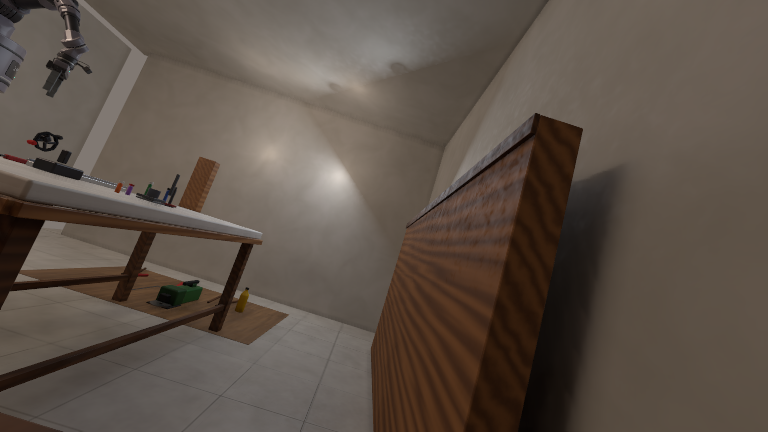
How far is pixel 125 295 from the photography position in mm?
2238

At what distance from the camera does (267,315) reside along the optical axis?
9.907ft

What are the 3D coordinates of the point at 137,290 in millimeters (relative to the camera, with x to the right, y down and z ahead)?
(-2183, 660, 2560)

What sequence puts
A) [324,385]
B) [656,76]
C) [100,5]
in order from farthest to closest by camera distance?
[100,5], [324,385], [656,76]

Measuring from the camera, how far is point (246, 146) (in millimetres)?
3962

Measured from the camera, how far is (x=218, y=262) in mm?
3727

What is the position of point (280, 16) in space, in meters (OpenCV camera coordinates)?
(-0.932, -1.797, 2.604)

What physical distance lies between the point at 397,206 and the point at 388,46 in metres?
1.968

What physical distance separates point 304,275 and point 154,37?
3554mm

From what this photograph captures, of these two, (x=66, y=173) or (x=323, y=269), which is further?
(x=323, y=269)

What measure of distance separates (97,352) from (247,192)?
2.896 metres

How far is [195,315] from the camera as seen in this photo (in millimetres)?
1860

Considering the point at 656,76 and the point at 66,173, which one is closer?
the point at 656,76

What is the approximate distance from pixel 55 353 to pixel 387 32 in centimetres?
290.4

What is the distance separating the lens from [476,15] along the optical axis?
2009 mm

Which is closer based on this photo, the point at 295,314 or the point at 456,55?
the point at 456,55

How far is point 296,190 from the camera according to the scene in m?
3.915

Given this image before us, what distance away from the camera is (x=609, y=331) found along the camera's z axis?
2.167 feet

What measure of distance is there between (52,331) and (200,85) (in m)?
3.572

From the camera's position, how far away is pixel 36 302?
182.0cm

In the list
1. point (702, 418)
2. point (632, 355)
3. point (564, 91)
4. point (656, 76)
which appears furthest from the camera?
point (564, 91)

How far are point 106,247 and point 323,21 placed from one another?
3.842m

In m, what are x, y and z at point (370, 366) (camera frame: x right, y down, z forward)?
(-0.118, 1.313, 2.522)
